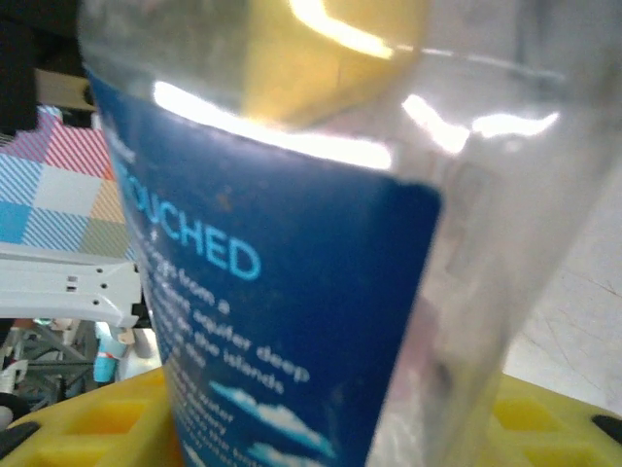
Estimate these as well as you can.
The distance from the camera to the spot at (x=540, y=303) comes out to 24.9 centimeters.
The z-distance from the camera to the spot at (x=53, y=184) is 62.3 centimeters.
The spot at (x=32, y=289) is at a depth of 36.0 centimeters.
